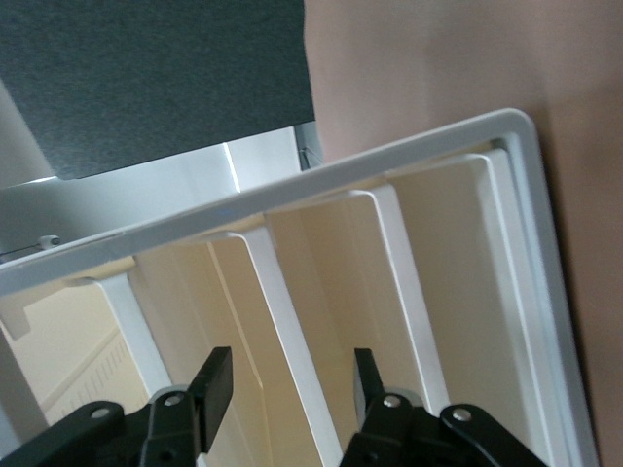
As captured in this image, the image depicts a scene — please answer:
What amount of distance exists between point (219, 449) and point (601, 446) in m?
0.233

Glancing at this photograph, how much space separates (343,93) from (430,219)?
29.1cm

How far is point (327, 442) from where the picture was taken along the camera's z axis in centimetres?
19.9

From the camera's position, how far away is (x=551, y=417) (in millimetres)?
231

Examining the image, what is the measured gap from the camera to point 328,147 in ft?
1.977

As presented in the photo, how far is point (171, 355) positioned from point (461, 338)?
0.718 ft

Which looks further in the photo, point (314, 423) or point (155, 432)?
point (314, 423)

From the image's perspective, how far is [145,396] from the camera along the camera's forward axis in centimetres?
28.9

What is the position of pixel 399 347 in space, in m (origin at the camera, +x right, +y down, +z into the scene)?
(0.051, 0.066, 0.224)

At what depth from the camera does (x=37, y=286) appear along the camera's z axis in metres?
0.160

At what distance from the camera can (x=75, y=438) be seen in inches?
3.86

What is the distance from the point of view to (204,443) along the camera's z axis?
4.89 inches

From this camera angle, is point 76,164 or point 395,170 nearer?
point 395,170

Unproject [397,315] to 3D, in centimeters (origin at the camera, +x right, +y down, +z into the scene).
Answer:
(4.7, 4.4, 21.2)

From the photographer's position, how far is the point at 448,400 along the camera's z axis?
211 mm

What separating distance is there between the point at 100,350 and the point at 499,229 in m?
0.268

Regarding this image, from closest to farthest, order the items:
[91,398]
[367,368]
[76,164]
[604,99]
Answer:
[367,368]
[604,99]
[91,398]
[76,164]
